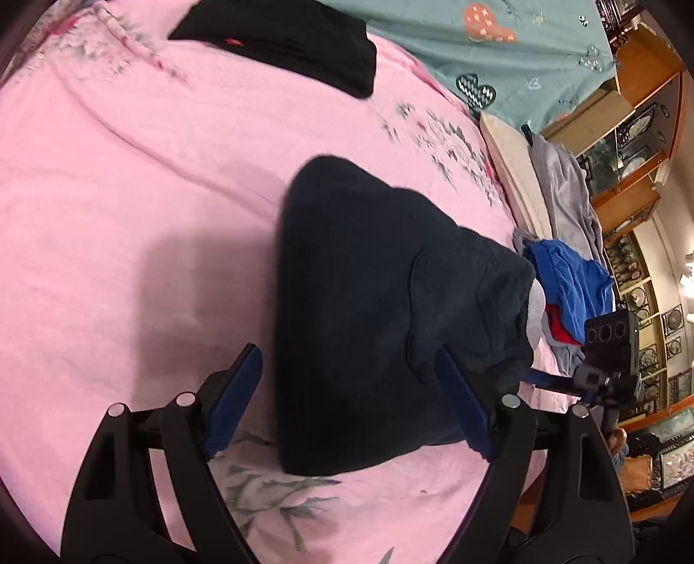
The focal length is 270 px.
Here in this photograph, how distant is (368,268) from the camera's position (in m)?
0.129

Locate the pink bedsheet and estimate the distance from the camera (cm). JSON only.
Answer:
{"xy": [130, 195], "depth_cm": 11.8}

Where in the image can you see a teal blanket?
(498, 44)

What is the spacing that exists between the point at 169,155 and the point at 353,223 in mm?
141

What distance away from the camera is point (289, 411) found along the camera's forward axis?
0.109 meters

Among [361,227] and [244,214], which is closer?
[361,227]

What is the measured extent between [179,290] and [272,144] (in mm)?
142

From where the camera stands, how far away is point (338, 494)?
0.366 feet

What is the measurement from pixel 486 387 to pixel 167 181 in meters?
0.201

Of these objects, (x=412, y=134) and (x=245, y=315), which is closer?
(x=245, y=315)

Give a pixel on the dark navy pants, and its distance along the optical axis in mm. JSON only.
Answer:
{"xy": [368, 312], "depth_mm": 123}

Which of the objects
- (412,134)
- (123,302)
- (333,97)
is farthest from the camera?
(412,134)

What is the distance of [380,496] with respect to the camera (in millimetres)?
121

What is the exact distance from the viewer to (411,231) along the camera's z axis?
0.144 meters

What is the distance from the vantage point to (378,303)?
126 millimetres

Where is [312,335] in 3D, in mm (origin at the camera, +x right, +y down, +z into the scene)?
(-15, 26, 114)

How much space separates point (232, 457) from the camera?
0.098m

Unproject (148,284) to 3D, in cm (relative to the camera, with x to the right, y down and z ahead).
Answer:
(-10.4, 0.5, 11.2)

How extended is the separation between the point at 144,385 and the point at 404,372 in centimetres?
12.9

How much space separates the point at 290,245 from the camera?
13.2cm
